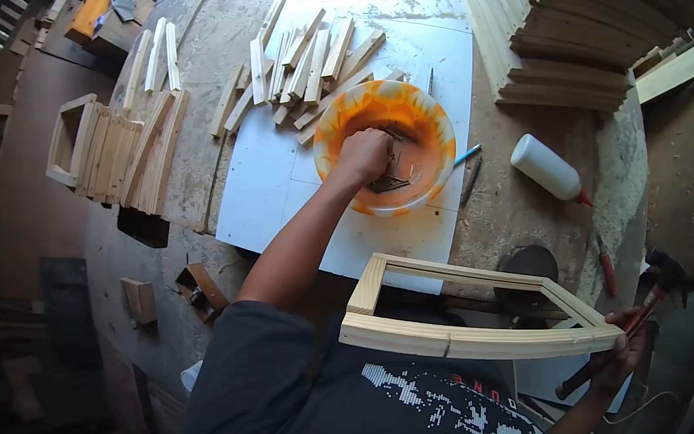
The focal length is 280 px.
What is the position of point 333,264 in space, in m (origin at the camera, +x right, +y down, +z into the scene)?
(-0.026, 0.090, 0.516)

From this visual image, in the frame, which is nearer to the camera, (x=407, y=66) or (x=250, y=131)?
(x=407, y=66)

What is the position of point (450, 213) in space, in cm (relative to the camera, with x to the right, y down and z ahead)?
(19.3, -0.6, 48.5)

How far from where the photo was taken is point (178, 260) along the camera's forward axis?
4.786 feet

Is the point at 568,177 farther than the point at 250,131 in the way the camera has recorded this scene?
No

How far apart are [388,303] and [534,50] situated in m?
0.769

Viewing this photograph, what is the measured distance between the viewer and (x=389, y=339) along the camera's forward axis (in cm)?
21.9

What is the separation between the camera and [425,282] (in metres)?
0.483

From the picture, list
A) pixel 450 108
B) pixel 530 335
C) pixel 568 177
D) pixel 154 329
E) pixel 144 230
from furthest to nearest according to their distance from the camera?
pixel 154 329 > pixel 144 230 > pixel 450 108 > pixel 568 177 > pixel 530 335

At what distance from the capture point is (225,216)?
1.855 feet

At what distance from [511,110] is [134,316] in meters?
2.338

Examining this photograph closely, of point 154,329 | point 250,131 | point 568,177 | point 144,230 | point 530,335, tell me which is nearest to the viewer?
point 530,335

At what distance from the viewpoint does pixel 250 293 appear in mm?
311

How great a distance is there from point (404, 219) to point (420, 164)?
107mm

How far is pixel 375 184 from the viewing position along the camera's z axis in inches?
19.93

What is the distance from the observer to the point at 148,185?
0.579 meters

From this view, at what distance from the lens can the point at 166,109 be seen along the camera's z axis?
564 millimetres

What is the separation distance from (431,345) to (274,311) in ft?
0.568

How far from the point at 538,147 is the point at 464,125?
15.5 cm

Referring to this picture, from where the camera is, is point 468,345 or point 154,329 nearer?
point 468,345

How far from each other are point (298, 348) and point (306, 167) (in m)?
0.373

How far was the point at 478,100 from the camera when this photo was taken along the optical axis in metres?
0.476

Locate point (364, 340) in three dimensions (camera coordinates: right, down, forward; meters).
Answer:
(0.015, 0.108, 0.223)
